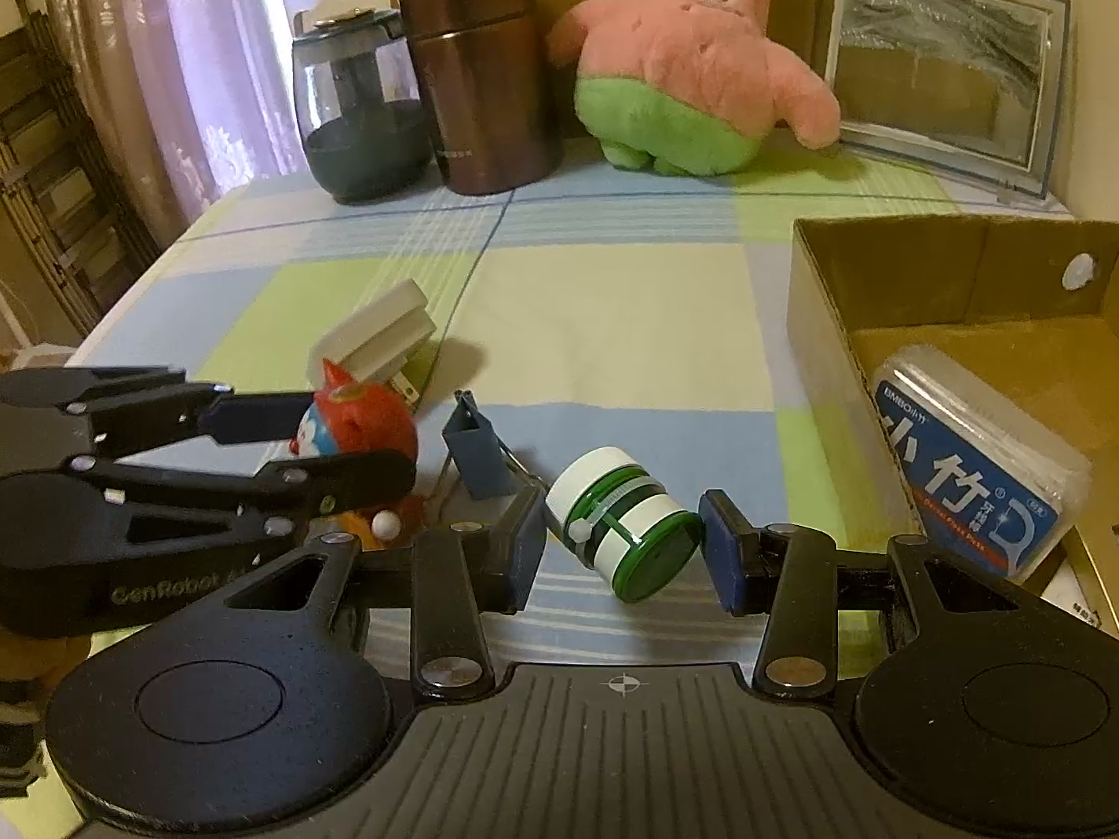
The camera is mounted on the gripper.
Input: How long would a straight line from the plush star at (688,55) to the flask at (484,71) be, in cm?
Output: 15.5cm
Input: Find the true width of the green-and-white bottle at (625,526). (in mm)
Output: 26mm
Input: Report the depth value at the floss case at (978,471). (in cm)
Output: 15.3cm
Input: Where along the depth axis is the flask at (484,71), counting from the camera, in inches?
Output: 15.7in
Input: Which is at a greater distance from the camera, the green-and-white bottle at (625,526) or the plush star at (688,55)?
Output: The plush star
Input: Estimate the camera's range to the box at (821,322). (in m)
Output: 0.206m
